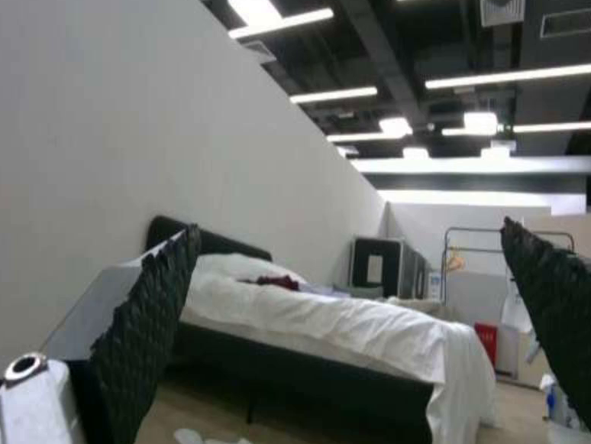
Estimate the distance between the camera and pixel <327, 278>. Use a full sentence. From where the picture was taken, pixel <327, 278> is about 4.58 meters away.
If I'm looking through this camera, how far away is pixel <256, 246>? Use a full sentence. Looking through the camera, pixel <256, 246> is about 3.39 meters away.
Pixel <154, 8> from pixel <256, 246>, distance? Use a full sentence. Measured point to point, pixel <154, 8> and pixel <256, 246> are 1.59 meters apart.
From the camera, how far is pixel <585, 14>? Use a full sentence. The camera sees pixel <585, 14> at a depth of 4.20 meters.
